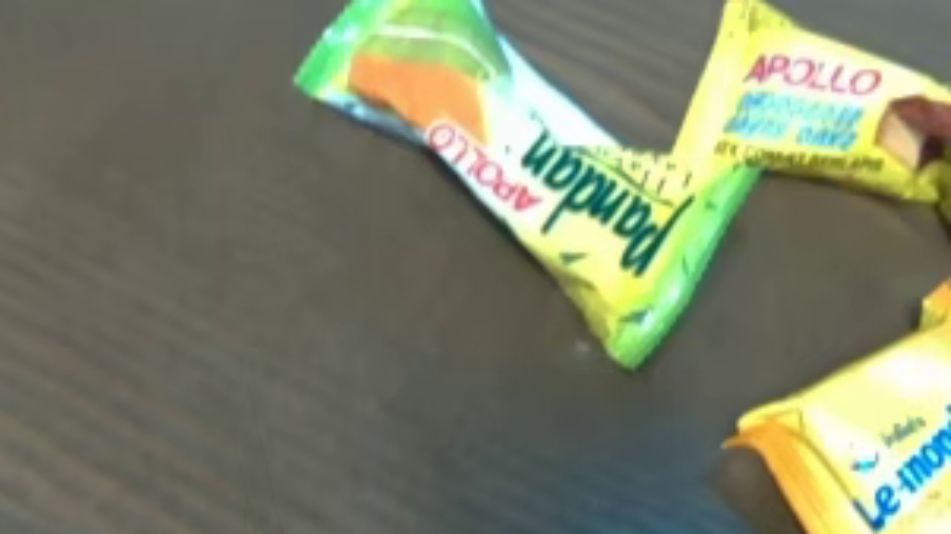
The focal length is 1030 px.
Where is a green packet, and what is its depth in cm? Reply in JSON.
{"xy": [617, 213], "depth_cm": 24.0}
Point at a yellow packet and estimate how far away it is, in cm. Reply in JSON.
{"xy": [927, 456], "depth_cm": 21.8}
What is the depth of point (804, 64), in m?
0.282
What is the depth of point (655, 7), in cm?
34.1
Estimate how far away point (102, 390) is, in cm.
22.5
